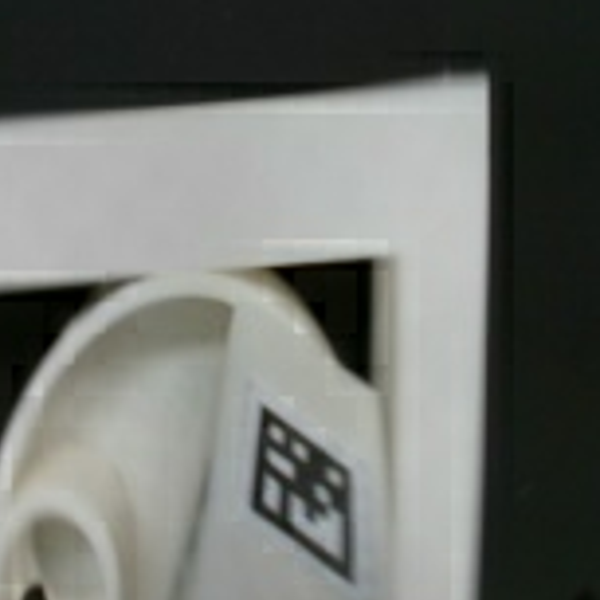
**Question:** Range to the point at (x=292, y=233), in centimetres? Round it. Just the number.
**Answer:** 14

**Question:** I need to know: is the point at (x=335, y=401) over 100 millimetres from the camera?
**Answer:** Yes

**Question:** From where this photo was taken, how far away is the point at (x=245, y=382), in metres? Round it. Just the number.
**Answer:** 0.12

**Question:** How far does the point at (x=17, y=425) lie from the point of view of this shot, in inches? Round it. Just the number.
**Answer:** 5

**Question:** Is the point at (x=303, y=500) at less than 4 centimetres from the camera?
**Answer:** No

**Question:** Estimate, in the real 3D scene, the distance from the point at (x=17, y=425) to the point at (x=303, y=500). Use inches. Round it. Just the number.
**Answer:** 3

